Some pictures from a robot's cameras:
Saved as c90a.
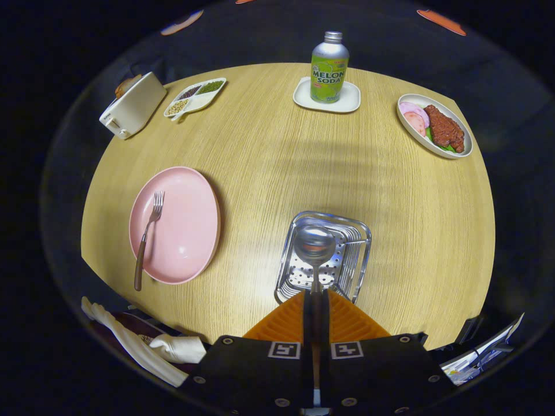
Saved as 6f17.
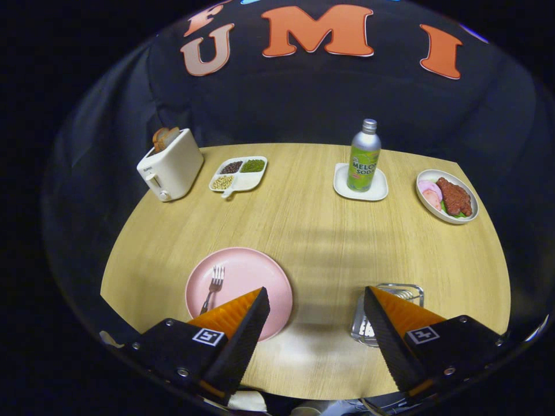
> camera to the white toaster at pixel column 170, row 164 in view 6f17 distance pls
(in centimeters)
It's 45.5 cm away.
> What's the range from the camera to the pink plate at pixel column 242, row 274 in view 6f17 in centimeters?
About 32.7 cm.
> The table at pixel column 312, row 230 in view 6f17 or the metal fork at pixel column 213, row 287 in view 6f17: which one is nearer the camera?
The metal fork.
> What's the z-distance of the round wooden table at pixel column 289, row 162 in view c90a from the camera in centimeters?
Roughly 29.1 cm from the viewpoint.
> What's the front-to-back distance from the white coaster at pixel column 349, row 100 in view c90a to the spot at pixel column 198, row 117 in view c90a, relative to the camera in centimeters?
Close to 5.3 cm.
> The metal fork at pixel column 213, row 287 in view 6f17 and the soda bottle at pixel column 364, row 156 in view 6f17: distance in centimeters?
Looks like 41.1 cm.
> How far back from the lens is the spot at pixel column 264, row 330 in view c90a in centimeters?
About 8.3 cm.
